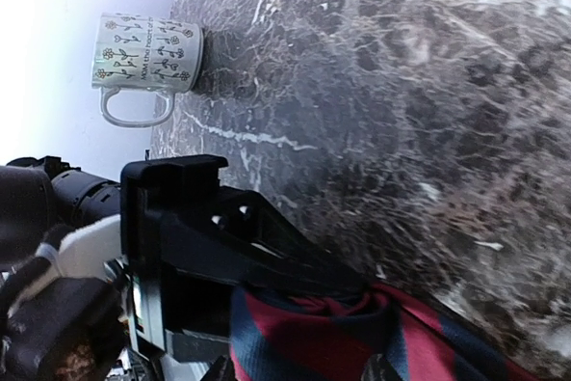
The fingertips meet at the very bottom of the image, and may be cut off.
Question: If I'm the end effector, what's the offset to the mug from my fingertips in cm? A rough figure will do.
Answer: left 16 centimetres; up 10 centimetres; forward 26 centimetres

